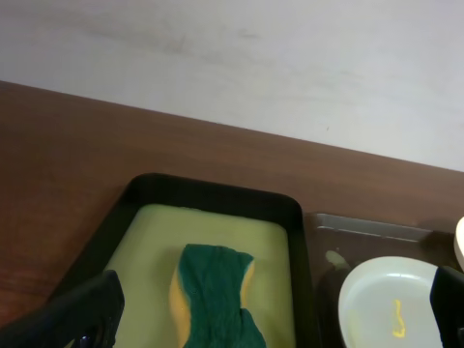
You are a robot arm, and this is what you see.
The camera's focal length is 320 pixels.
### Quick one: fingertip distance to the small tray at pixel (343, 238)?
approximately 31.3 cm

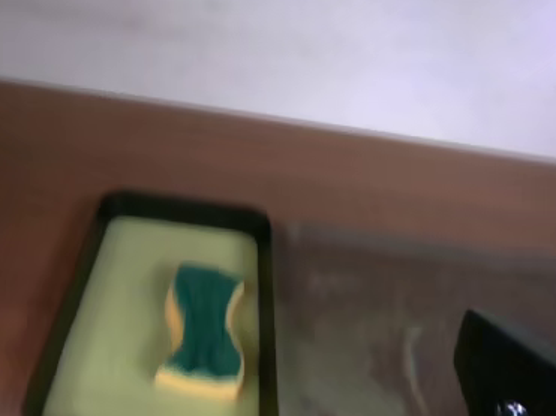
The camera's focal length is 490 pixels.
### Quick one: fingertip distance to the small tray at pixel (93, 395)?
approximately 34.9 cm

